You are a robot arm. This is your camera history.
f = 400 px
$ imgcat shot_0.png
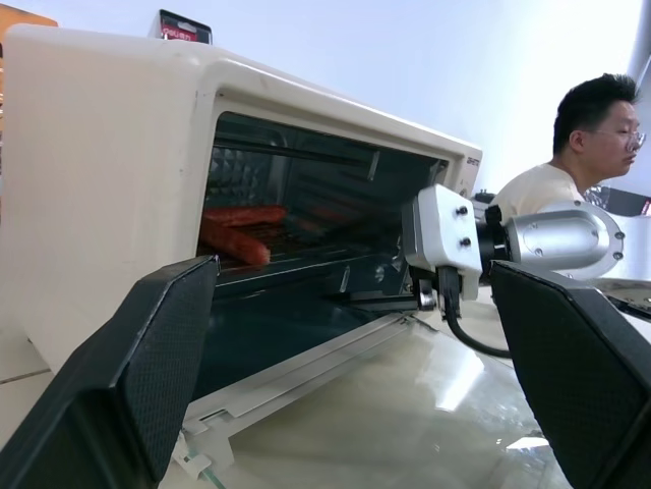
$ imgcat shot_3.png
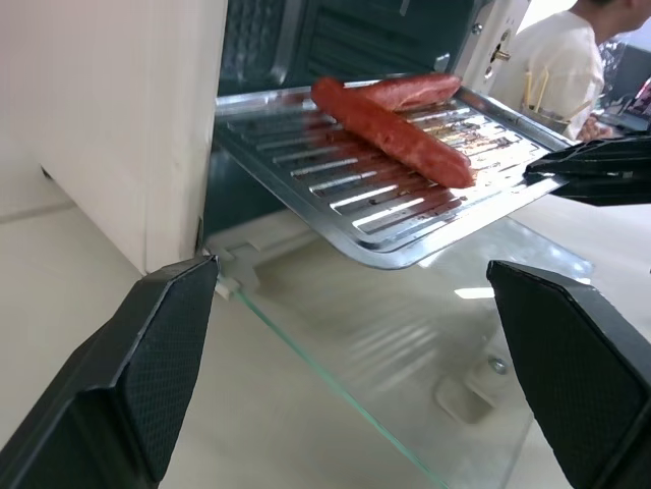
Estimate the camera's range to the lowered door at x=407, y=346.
From where the picture was taken, the lowered door at x=407, y=346 is about 23 cm away.
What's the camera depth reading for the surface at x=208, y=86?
The surface at x=208, y=86 has a depth from the camera of 14 cm.
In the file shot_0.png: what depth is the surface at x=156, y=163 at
From the lens, the surface at x=156, y=163 is about 15 cm away.
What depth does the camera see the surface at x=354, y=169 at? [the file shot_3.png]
Relative to the camera, the surface at x=354, y=169 sits at a depth of 21 cm.
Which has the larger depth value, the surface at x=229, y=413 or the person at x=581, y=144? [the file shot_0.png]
For the surface at x=229, y=413 versus the person at x=581, y=144, the deeper object is the person at x=581, y=144.
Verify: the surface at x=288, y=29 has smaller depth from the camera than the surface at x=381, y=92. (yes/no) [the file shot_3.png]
No.
